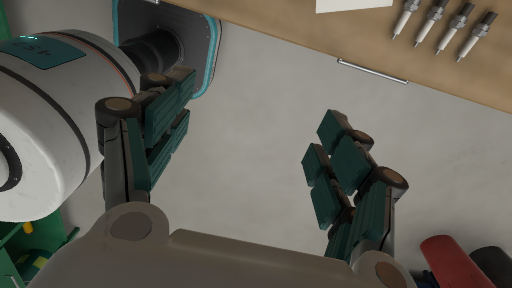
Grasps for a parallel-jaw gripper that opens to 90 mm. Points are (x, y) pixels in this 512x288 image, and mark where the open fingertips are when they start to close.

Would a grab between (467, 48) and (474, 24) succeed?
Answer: No

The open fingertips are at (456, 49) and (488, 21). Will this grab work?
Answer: No

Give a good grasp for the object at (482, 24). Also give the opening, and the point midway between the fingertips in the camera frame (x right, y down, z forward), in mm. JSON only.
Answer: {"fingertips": [[461, 32], [480, 40]], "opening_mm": 40, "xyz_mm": [380, -190, 406]}

